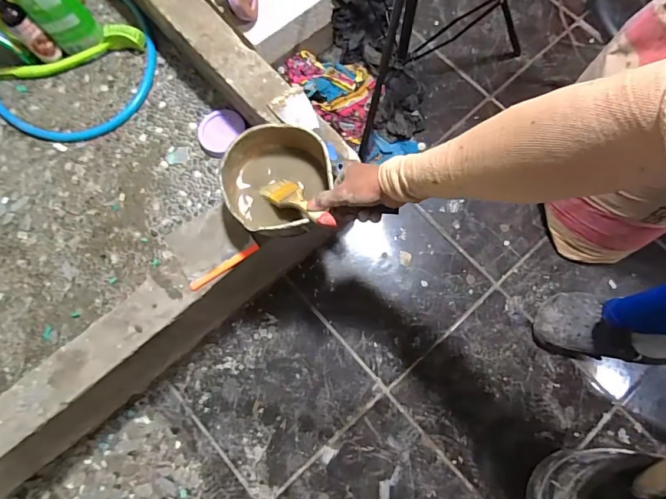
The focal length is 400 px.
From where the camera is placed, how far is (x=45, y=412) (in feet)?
1.909

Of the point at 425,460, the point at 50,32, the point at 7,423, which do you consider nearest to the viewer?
the point at 7,423

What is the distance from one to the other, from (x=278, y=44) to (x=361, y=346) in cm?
64.6

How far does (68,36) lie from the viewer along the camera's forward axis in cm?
84.8

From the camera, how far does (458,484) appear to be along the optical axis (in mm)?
723

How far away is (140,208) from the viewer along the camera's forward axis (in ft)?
2.616

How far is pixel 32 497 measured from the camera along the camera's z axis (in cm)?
72.9

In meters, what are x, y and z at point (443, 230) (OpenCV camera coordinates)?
(0.230, -0.040, 0.840)

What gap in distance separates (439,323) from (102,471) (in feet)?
2.271

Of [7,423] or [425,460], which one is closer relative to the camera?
[7,423]

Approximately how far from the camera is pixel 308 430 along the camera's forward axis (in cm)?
75.7

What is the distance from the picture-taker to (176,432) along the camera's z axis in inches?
29.99

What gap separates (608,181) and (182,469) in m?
0.797

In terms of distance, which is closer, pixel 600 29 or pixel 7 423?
pixel 7 423

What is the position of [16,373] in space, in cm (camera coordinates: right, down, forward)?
(-56.1, 22.0, 71.9)

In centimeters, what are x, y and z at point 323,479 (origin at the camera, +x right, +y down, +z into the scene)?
(-1.7, 42.0, 73.0)

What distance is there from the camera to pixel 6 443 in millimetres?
573

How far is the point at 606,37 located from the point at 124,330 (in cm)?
117.0

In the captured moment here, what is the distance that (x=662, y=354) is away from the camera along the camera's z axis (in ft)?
2.293

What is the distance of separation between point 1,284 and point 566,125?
0.940 metres

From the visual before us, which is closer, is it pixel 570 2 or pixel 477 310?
pixel 477 310

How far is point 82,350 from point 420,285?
59.6cm

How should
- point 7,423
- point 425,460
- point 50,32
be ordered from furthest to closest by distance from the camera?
point 50,32 → point 425,460 → point 7,423
